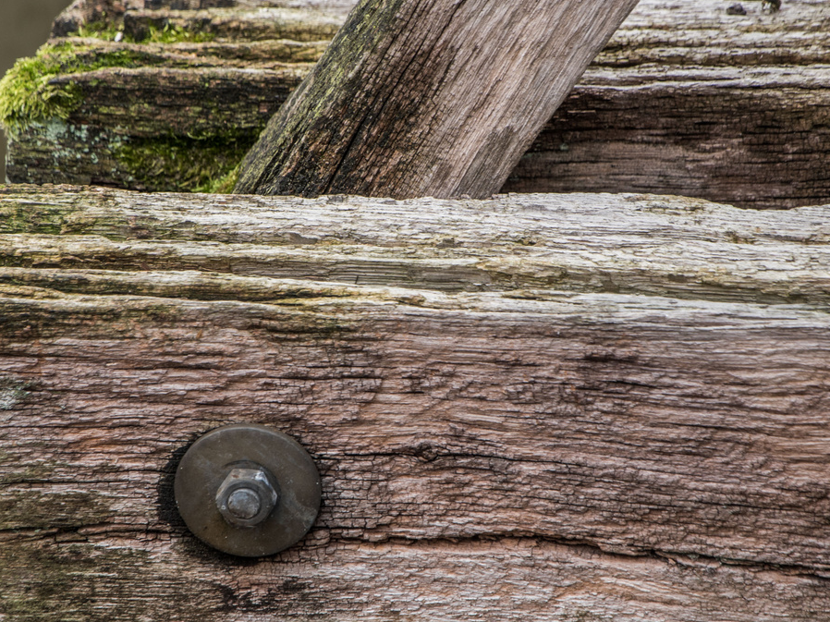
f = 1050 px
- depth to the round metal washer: 424 millimeters
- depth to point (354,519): 434 millimeters
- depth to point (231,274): 433 millimeters
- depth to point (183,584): 436 millimeters
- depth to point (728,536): 437 millimeters
